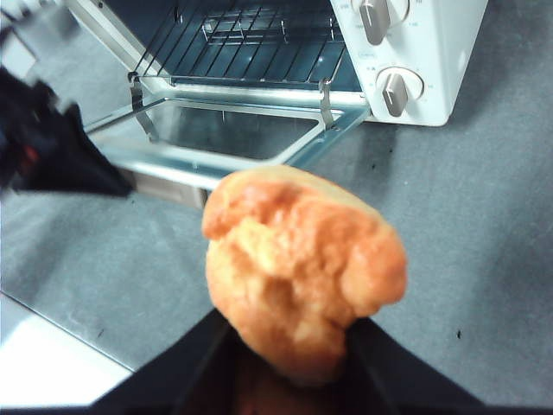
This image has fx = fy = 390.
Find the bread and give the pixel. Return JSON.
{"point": [302, 268]}
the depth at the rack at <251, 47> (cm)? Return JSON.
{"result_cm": 49.5}
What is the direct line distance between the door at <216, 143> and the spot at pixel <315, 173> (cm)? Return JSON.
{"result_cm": 14.6}
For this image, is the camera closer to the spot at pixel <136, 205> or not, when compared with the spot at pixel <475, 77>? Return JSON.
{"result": false}
